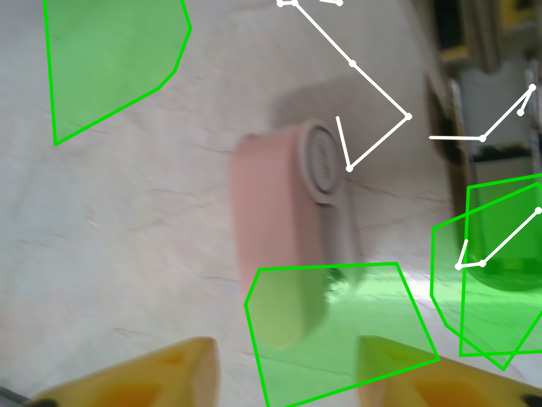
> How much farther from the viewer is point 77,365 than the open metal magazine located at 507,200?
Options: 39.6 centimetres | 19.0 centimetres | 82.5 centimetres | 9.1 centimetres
19.0 centimetres
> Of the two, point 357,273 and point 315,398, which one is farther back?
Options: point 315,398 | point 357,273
point 315,398
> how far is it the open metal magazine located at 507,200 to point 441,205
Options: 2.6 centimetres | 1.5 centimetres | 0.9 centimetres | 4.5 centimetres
2.6 centimetres
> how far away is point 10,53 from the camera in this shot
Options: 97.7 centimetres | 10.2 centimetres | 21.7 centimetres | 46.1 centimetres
21.7 centimetres
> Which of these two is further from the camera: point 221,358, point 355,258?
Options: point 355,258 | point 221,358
point 221,358
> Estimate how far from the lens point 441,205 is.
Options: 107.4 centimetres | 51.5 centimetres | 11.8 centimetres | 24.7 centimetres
11.8 centimetres
